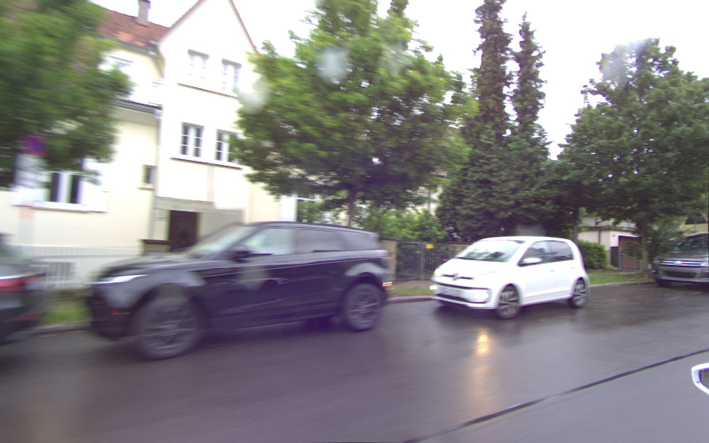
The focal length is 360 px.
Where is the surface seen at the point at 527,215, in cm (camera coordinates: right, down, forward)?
(735, -36, 1573)

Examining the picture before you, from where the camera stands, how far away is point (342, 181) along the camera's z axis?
9.10m

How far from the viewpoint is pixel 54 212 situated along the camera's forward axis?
10.8 metres

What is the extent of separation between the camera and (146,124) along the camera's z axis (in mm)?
12065

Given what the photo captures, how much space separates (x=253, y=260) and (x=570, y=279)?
655cm

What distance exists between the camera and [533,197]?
15.0m

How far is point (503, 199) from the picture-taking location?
1466cm

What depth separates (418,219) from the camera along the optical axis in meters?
17.2

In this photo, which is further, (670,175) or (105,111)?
(670,175)

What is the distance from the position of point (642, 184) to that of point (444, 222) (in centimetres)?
757

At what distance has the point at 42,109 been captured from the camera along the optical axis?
5544 mm

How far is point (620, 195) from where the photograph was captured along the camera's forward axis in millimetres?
13506

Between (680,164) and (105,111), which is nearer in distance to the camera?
(105,111)

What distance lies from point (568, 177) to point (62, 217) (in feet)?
55.8

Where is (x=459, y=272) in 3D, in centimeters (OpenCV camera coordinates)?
(191, 87, 678)

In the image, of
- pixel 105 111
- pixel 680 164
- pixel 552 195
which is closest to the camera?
pixel 105 111

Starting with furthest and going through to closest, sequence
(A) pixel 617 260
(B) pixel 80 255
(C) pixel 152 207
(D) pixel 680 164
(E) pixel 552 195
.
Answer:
(A) pixel 617 260 → (E) pixel 552 195 → (D) pixel 680 164 → (C) pixel 152 207 → (B) pixel 80 255

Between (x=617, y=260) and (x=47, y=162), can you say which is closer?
(x=47, y=162)

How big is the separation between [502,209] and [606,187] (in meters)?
3.56

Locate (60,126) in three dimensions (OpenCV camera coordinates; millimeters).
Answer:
(-5719, -1810, 6998)

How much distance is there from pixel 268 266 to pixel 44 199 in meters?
10.3

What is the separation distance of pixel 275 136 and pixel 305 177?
137cm

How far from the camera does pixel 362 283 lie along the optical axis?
5539 millimetres
